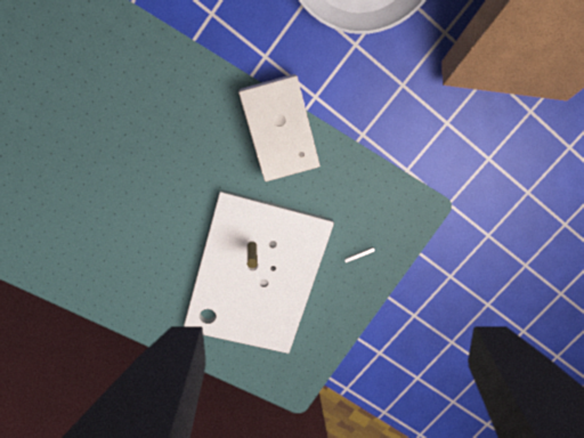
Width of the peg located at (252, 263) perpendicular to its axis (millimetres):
10 mm
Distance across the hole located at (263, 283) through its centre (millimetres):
9 mm
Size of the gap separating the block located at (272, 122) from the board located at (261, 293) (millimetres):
24 mm
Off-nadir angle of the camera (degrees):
20°
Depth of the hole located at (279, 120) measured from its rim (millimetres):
3 mm
